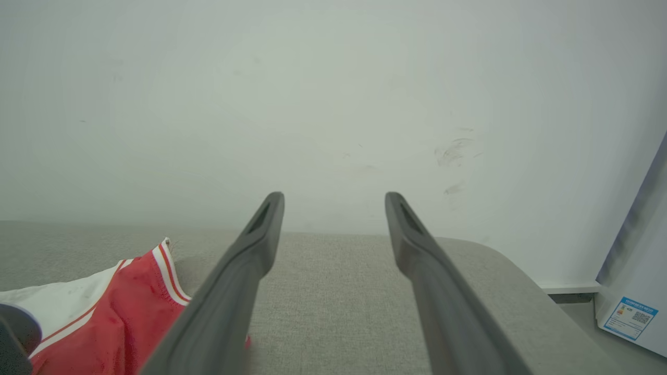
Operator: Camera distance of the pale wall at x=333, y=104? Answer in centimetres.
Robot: ~53.7 centimetres
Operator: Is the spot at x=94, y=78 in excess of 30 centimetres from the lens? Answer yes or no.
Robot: Yes
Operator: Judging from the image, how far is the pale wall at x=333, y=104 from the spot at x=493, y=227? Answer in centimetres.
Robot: ~51.5 centimetres
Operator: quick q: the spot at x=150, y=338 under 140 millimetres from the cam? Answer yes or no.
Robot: No
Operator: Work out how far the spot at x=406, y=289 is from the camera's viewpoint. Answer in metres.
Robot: ~0.317 metres
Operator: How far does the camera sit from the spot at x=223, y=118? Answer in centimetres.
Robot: ~54.3 centimetres
